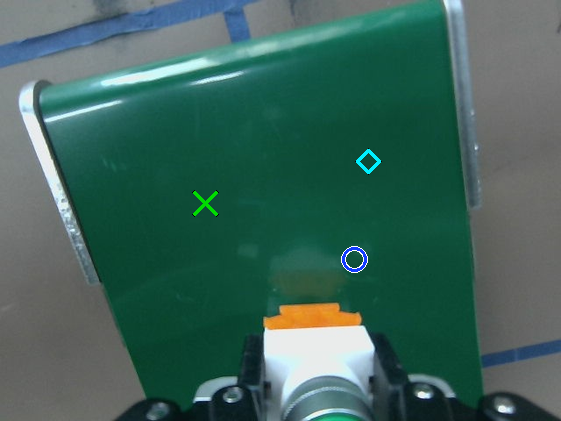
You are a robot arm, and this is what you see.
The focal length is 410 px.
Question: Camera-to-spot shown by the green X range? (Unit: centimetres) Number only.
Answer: 15.6

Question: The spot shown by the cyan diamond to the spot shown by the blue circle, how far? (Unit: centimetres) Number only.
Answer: 3.8

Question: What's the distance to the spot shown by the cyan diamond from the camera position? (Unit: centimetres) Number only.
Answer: 15.4

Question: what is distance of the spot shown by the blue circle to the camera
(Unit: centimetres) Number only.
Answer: 15.9

